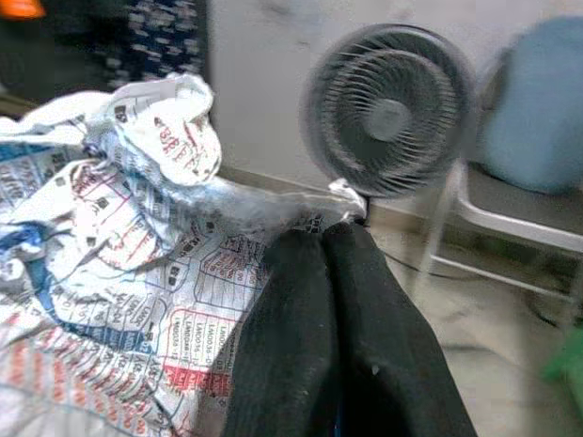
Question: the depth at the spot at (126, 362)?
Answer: I'd estimate 9.6 centimetres.

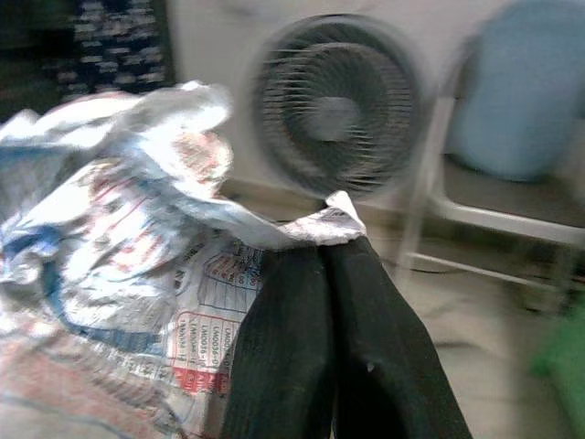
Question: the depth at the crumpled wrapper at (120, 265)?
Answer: I'd estimate 9.6 centimetres.

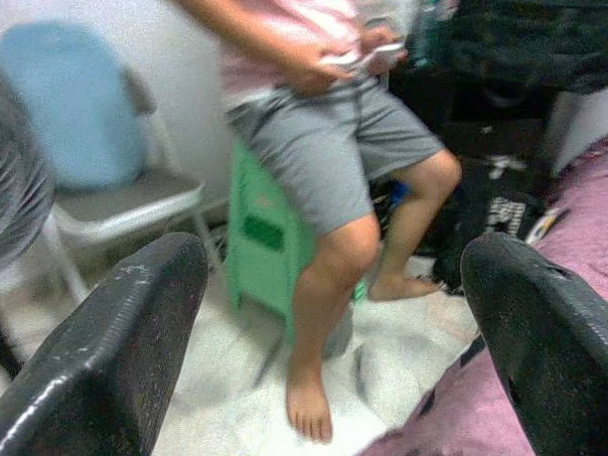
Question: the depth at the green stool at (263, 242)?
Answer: I'd estimate 109.4 centimetres.

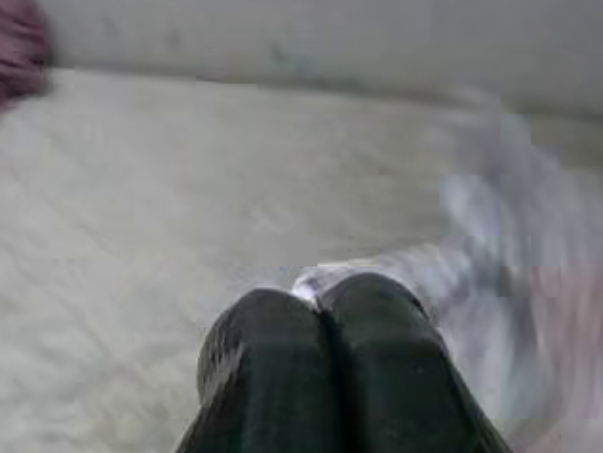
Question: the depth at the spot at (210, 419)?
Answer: I'd estimate 6.9 centimetres.

